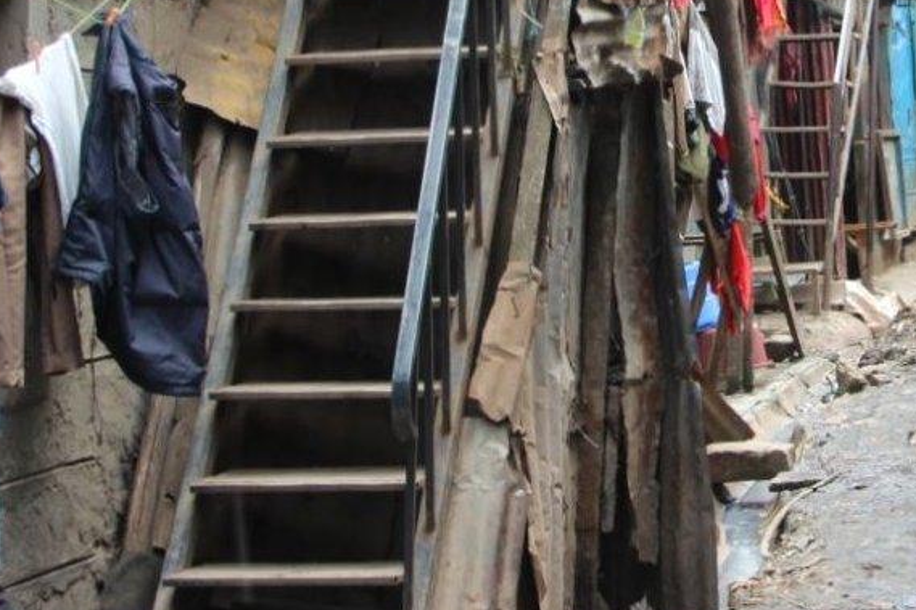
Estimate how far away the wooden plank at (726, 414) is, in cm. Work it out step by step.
Edges: (713, 385), (713, 442)
True size ≈ 29.1 cm
Apparent size = 442 − 385 = 57 px
Focal length ≈ 1800 px
Depth = focal length × true size ÷ apparent size = 1800 × 29.1 ÷ 57 = 918.9 cm
